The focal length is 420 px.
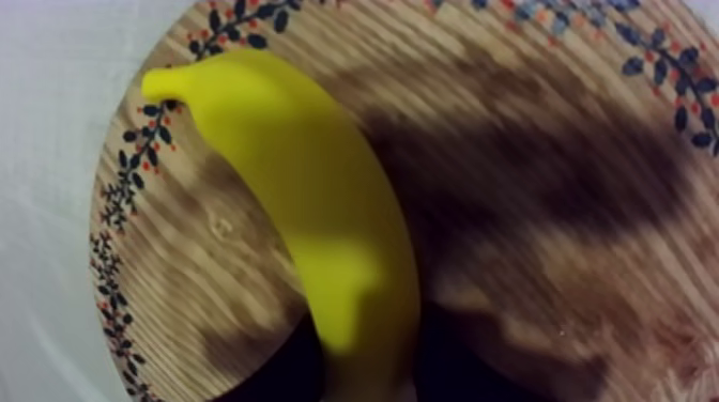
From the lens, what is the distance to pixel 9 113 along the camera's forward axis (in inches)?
8.30

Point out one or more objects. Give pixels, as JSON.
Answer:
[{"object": "banana", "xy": [309, 214]}, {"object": "board", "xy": [599, 128]}]
